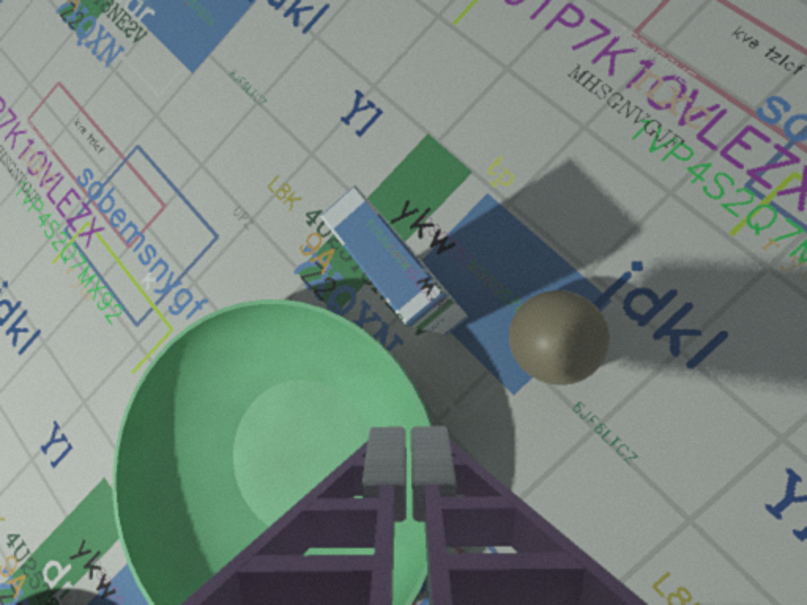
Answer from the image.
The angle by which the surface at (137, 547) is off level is 82 deg.
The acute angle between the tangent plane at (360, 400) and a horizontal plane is 22 deg.
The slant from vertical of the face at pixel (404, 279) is 90 deg.
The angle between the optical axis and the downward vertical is 14 deg.
